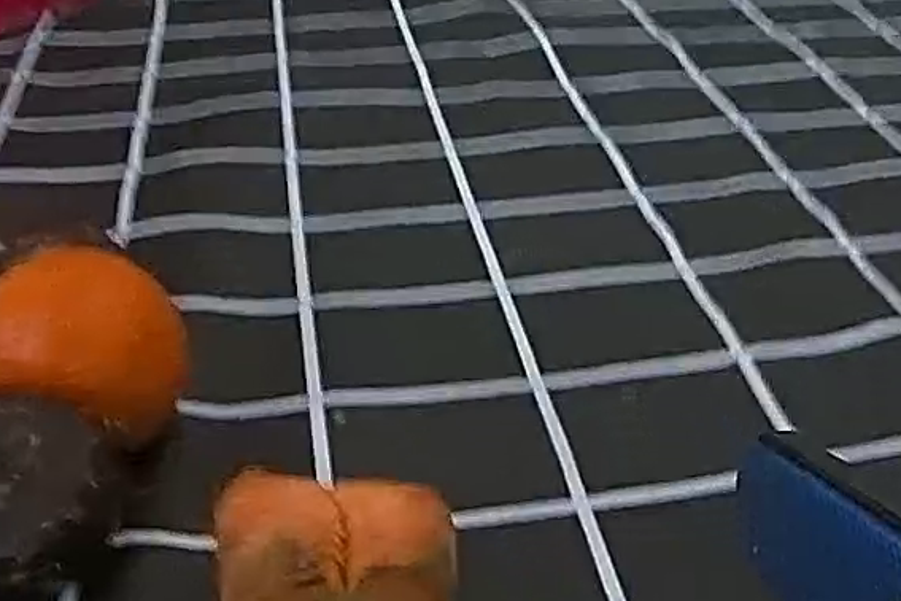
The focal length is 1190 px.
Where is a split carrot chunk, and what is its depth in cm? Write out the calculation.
Pixel: (339, 574)
Edges: (215, 573), (452, 590)
Size in the image = sqrt((452 - 215)^2 + (590 - 573)^2) = 238 px
Physical size ≈ 3.4 cm
Distance = focal length * physical size / size in the image = 1190 * 3.4 / 238 = 17.0 cm
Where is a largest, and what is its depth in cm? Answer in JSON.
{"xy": [78, 339], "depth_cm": 20.5}
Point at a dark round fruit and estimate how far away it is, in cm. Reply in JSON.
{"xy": [35, 493], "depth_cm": 18.2}
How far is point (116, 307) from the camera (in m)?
0.210
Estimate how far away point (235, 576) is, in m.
0.163
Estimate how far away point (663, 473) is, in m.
0.212
